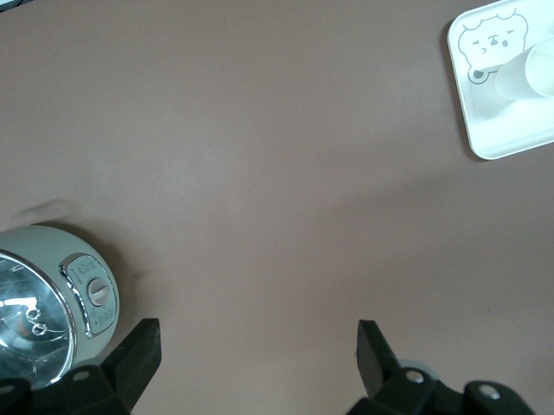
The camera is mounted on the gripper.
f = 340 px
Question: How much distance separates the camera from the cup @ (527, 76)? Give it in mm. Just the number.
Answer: 426

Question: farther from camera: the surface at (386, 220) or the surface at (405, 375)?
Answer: surface at (386, 220)

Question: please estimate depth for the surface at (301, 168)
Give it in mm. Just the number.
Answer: 530

